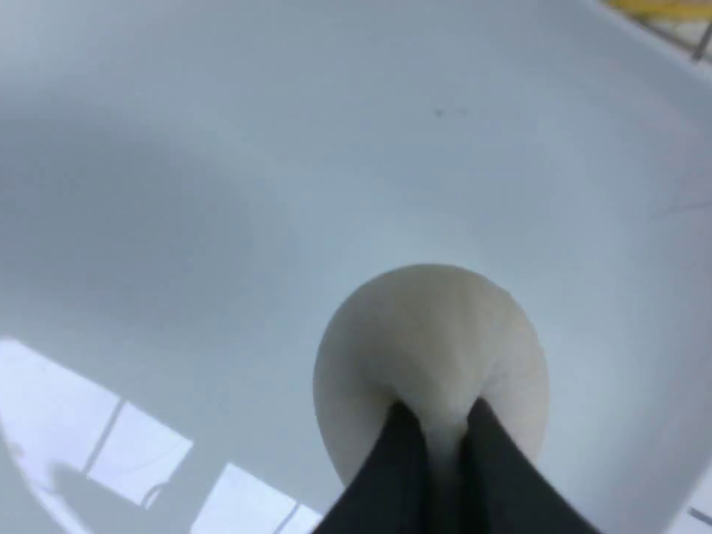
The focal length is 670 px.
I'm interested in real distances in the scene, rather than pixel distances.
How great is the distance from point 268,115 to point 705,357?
6.24 inches

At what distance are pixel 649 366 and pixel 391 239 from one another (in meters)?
0.091

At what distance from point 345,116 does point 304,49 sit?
0.079 feet

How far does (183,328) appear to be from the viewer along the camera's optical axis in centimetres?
22.0

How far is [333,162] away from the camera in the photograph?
20.9 centimetres

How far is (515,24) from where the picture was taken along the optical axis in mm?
193

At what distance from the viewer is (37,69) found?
21.8 centimetres

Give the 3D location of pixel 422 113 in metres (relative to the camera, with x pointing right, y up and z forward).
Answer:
(0.020, 0.047, 0.206)

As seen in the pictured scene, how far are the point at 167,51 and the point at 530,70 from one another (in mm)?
111

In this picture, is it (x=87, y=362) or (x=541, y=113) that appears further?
(x=87, y=362)

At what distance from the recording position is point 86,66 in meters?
0.216

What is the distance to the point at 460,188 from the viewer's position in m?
0.207

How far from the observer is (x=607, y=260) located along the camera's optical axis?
0.207 m

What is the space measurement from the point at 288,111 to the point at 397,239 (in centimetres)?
5.1

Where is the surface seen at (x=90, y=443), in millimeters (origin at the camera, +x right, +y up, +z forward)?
(-86, -58, 228)

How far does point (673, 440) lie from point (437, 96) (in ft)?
0.428

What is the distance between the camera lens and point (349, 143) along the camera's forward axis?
209mm

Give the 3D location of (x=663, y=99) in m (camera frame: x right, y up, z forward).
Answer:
(0.092, 0.050, 0.196)

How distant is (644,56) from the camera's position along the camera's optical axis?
0.195m
